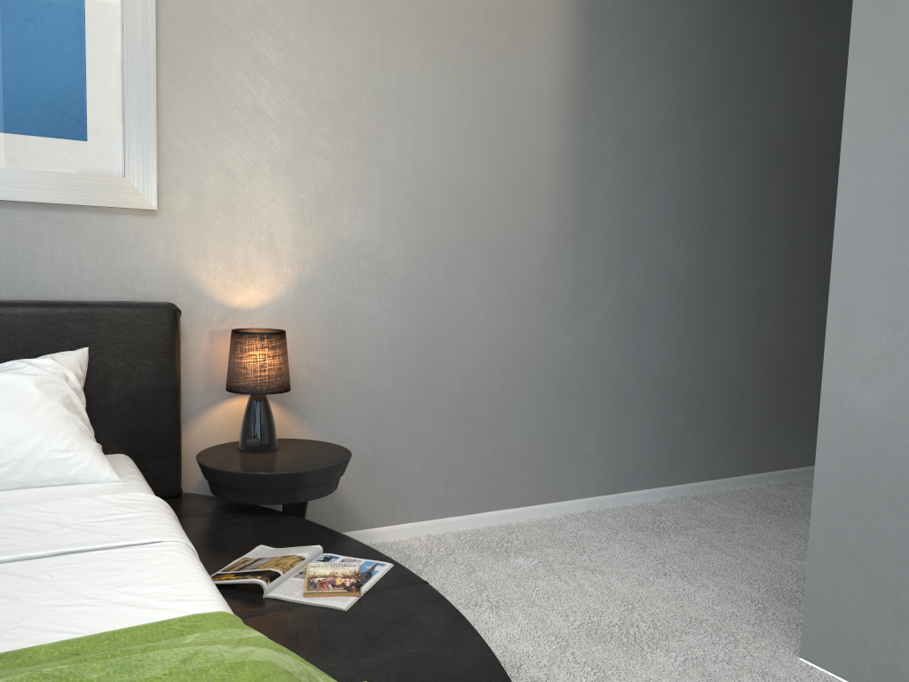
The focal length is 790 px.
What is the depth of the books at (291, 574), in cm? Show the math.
Edges: (211, 576), (392, 565)
Real span ~ 45.2 cm
Apparent span = sqrt((392 - 211)**2 + (576 - 565)**2) = 181 px
Depth = focal length * real span / apparent span = 790 * 45.2 / 181 = 197.3 cm
